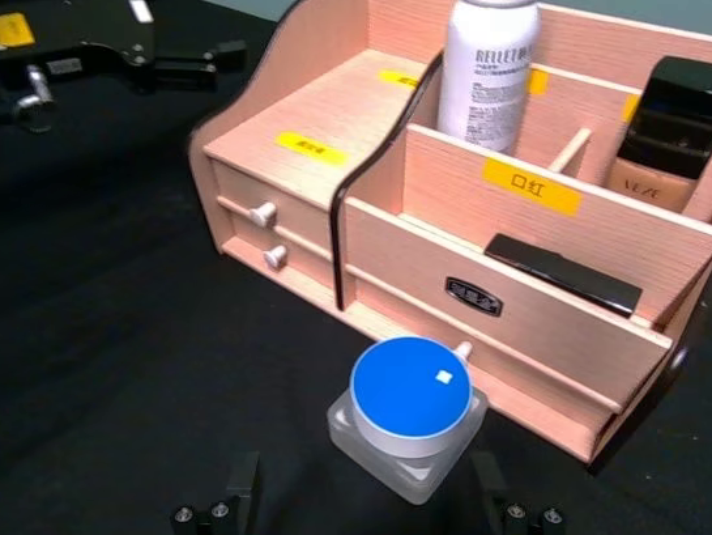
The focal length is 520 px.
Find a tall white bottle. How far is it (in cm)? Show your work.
Position in the image: (487, 68)
Opposite edges: (444, 57), (528, 73)
Size in pixels = √((528 - 444)² + (73 - 57)²) = 86 px
Physical size ≈ 4.2 cm
Distance = focal length · physical size / size in pixels = 520 · 4.2 / 86 = 25.4 cm
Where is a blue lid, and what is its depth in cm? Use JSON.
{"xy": [408, 415], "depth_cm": 22.0}
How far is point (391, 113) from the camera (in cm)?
33.3
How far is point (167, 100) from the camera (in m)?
0.536
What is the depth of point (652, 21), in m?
0.405
